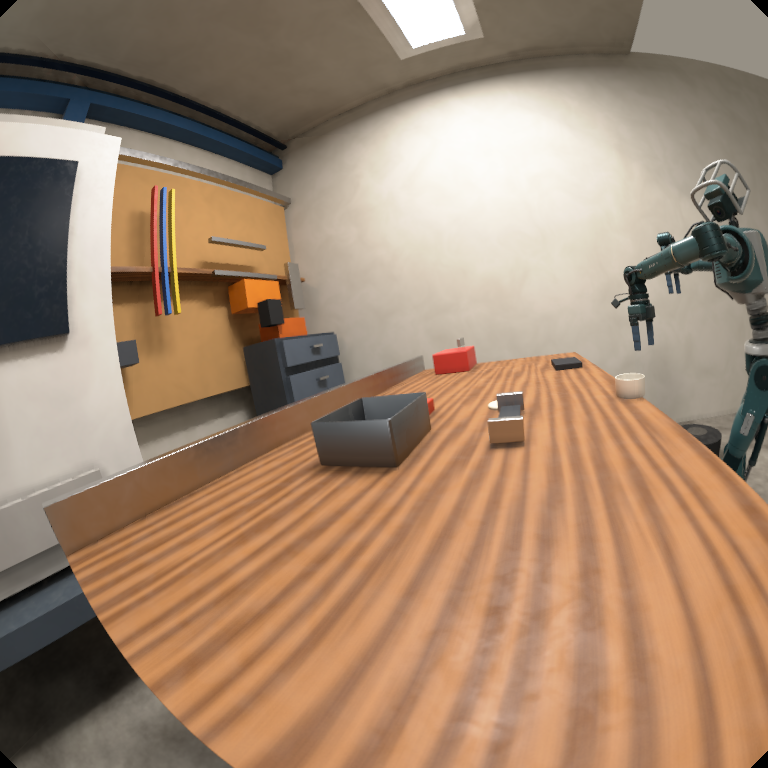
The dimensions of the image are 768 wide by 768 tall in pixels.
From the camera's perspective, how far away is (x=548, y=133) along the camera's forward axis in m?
2.06

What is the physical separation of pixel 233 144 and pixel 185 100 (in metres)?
0.80

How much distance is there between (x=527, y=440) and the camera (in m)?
0.66

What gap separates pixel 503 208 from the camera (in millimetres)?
2445

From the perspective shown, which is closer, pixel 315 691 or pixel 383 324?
pixel 315 691

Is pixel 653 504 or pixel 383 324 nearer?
pixel 653 504

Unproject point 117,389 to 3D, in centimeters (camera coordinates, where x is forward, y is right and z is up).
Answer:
(90.2, -99.2, -2.0)

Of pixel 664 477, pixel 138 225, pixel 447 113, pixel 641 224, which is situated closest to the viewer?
pixel 664 477

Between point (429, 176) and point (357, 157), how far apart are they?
88.9 centimetres

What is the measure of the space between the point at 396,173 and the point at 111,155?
2647 mm

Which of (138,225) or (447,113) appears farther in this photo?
(447,113)

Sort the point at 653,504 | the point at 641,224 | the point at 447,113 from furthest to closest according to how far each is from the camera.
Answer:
the point at 447,113 > the point at 641,224 > the point at 653,504

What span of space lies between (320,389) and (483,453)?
7.854 ft

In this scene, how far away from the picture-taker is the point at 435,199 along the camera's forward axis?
267.3cm

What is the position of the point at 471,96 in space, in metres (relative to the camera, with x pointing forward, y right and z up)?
(2.236, 0.890, 2.924)

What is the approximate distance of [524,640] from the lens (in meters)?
0.20

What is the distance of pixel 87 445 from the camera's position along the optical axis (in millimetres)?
763

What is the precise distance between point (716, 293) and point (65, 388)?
4348 millimetres

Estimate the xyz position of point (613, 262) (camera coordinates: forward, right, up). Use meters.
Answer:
(2.141, 1.994, 1.056)

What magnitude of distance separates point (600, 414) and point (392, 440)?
1.801 ft

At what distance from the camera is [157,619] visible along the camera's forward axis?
0.25 m

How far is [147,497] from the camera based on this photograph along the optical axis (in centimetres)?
55.1

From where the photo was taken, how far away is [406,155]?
8.758 feet
